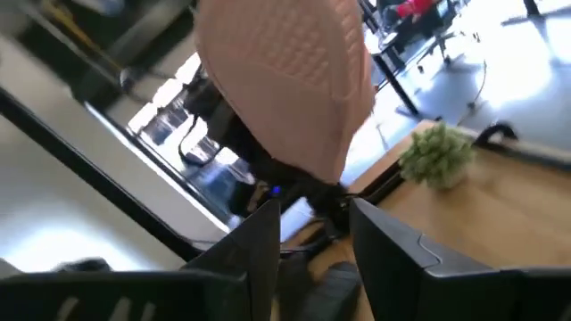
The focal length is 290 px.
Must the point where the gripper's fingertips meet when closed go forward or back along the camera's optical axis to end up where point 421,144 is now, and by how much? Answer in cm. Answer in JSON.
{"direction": "forward", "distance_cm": 51.2}

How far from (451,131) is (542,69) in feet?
6.951

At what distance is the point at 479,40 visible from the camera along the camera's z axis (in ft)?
9.810

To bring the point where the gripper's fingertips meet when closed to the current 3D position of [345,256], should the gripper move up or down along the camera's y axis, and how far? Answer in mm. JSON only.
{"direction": "down", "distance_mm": 223}

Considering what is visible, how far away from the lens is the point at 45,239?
2.639 metres

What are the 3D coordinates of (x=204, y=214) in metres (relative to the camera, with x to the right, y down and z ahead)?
(-1.129, 0.705, 3.788)

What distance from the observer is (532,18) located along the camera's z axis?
2646 millimetres

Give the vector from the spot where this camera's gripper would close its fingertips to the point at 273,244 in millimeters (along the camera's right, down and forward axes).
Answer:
(-16, 6, -25)

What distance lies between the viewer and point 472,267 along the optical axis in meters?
0.060

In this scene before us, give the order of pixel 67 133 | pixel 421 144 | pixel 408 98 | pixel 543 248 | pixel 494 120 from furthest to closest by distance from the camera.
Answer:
1. pixel 67 133
2. pixel 408 98
3. pixel 494 120
4. pixel 421 144
5. pixel 543 248

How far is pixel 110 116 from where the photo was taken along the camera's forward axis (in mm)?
3447

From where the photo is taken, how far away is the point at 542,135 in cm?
166.3

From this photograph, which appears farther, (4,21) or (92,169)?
(4,21)

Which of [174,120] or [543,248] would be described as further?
[174,120]

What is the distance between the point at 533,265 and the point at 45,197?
12.371 ft

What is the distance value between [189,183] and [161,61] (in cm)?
152.6

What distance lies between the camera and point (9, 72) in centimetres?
301.0

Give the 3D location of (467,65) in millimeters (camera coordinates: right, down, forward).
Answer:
(1736, -934, 2813)

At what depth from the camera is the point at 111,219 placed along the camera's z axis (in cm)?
324.8

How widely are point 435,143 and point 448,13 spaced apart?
10.909ft

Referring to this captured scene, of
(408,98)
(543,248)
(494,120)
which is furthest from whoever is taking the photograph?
(408,98)

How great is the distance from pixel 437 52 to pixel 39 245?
4.489 m

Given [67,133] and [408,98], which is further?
[67,133]

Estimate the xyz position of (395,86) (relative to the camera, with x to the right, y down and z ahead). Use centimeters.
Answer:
(101.3, -71.4, 279.2)

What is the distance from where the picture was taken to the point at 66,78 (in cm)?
322.5

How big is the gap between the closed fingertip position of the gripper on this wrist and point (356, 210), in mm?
17

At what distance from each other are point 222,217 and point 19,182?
213.8 centimetres
